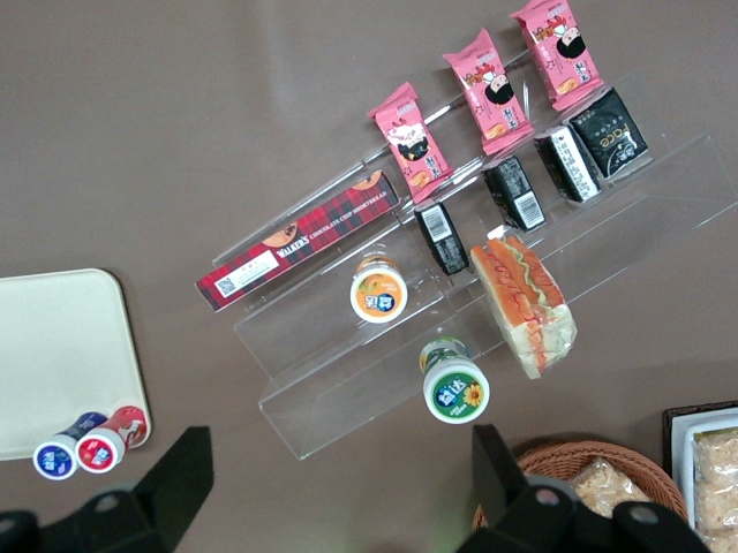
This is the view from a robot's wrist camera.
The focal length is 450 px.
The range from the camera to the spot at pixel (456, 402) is 0.378 metres.
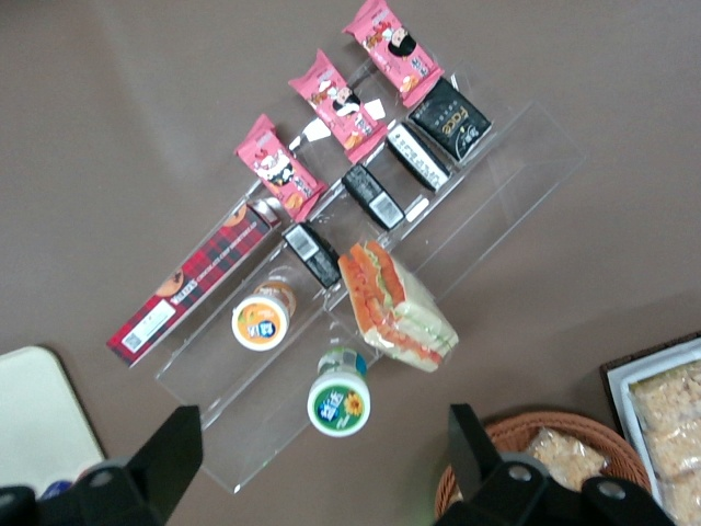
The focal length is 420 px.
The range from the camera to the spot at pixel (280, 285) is 0.482 metres.
